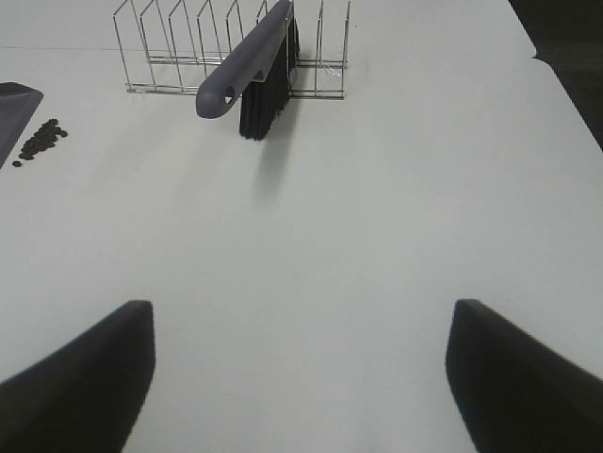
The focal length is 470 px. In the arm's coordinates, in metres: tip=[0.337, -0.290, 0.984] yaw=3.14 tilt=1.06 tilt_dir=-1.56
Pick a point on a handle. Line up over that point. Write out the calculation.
Handle: at (248, 63)
Where the gripper would land: below the picture
Gap right in the picture ≈ -0.048 m
Gap up in the picture ≈ 0.361 m
Picture right, in the arm's axes = (cos(yaw), sin(yaw)) = (cos(3.14), sin(3.14)) = (-1.000, 0.002)
Picture up, in the arm's axes = (-sin(yaw), cos(yaw)) = (-0.002, -1.000)
Move = gap right × picture right + gap up × picture up = -0.048 × (-1.000, 0.002) + 0.361 × (-0.002, -1.000) = (0.047, -0.361) m
New position = tip + move = (0.337, -0.290) + (0.047, -0.361) = (0.384, -0.651) m
Length of the move = √(0.047² + (-0.361)²) = 0.364 m
Already lined up (within 0.02 m)? 0.364 ≥ 0.02, so no
